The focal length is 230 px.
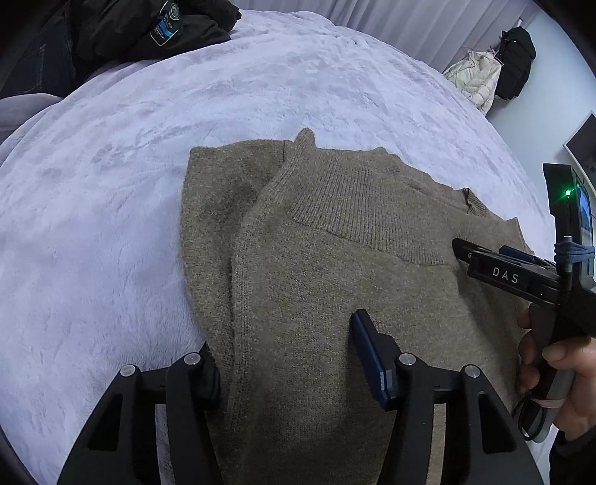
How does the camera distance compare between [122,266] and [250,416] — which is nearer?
[250,416]

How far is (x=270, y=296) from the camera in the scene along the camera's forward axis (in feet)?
0.348

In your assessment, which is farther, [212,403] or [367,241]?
[367,241]

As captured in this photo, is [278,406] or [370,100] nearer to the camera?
[278,406]

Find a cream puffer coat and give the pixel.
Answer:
(475, 80)

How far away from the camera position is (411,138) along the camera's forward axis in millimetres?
242

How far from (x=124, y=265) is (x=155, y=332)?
0.141ft

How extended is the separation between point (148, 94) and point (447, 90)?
0.848 metres

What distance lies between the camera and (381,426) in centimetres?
8.8

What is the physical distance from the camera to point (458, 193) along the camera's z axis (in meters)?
0.219

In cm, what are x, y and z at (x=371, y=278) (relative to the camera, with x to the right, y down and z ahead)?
(4.1, 1.3, 12.7)

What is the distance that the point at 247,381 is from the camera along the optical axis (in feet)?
0.259

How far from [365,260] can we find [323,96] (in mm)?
211

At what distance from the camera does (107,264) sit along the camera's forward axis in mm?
97

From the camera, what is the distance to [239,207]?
4.75 inches

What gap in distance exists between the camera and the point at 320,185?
0.144m

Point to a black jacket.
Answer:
(148, 29)

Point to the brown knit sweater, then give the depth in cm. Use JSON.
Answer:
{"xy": [317, 261], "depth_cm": 12.2}

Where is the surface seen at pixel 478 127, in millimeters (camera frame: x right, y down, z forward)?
(532, -380, 451)

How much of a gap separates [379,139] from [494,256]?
16.5 centimetres
